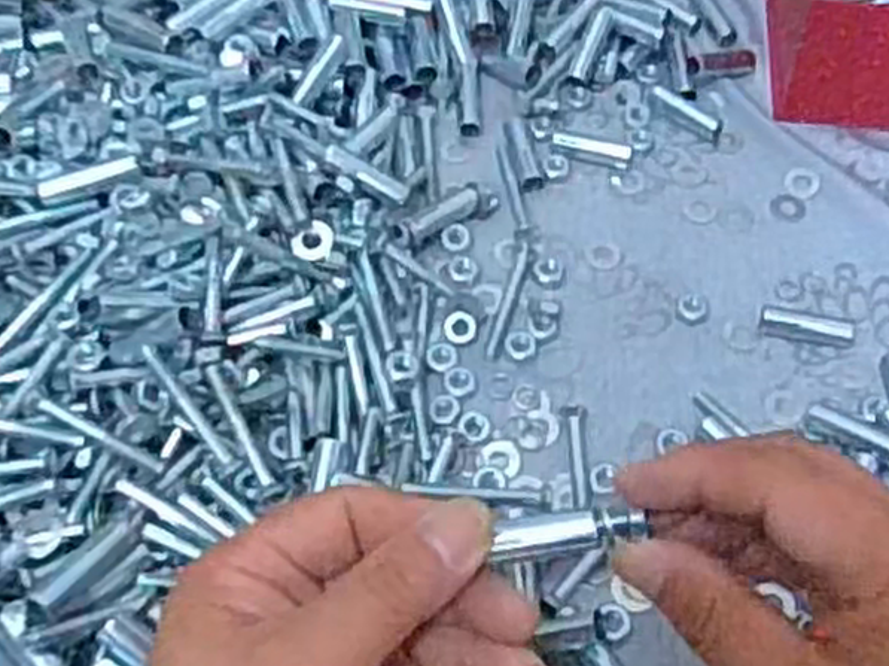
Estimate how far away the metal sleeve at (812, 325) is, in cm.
48.0
